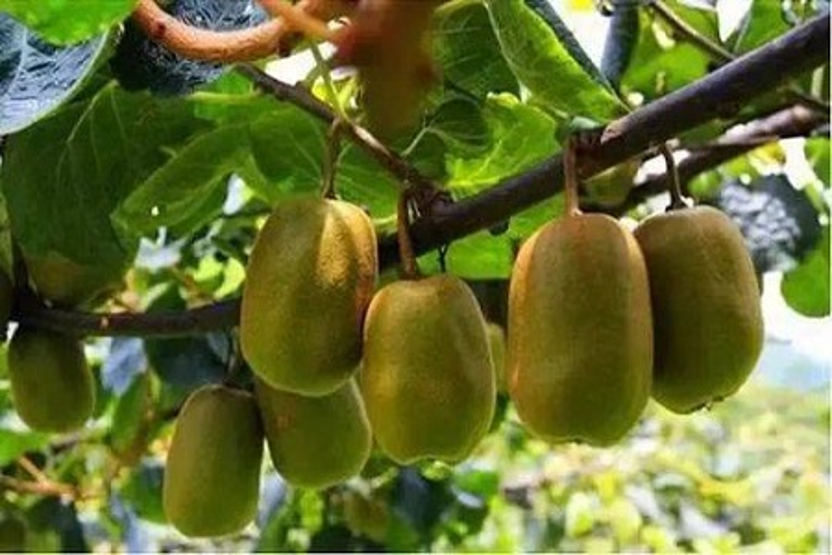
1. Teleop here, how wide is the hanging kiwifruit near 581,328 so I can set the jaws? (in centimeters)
Roughly 4.3 centimeters
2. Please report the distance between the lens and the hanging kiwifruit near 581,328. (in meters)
Roughly 0.705 meters
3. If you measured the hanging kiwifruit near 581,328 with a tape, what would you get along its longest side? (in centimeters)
Roughly 9.0 centimeters
